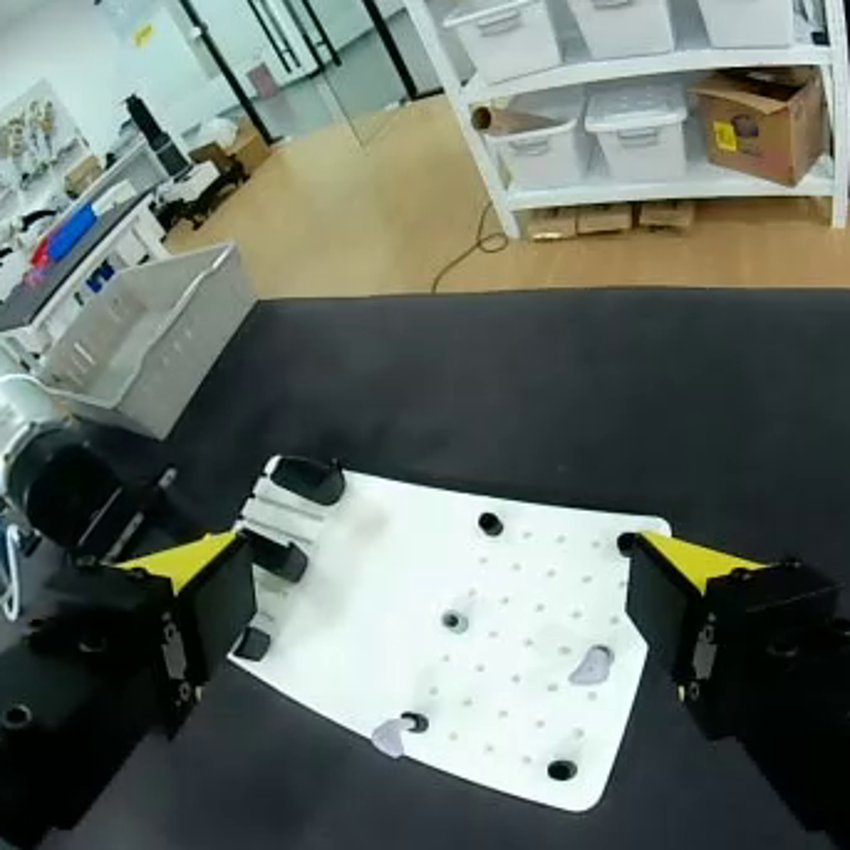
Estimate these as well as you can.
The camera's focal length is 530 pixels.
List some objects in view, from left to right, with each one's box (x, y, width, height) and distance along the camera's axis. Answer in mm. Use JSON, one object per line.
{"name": "gray plastic crate", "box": [37, 243, 218, 196], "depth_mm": 657}
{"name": "white perforated board", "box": [238, 471, 431, 339], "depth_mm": 246}
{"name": "white metal shelf", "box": [461, 22, 372, 80], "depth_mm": 1094}
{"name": "white storage bin", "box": [486, 89, 109, 99], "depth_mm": 1558}
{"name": "white metal shelf", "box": [508, 149, 327, 62], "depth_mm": 1408}
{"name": "cardboard box", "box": [525, 208, 52, 32], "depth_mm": 1782}
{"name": "cardboard box", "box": [577, 203, 57, 32], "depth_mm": 1681}
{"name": "white storage bin", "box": [585, 84, 101, 99], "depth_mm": 1355}
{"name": "cardboard box", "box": [637, 201, 59, 29], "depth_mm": 1583}
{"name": "cardboard box", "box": [691, 67, 137, 119], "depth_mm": 1140}

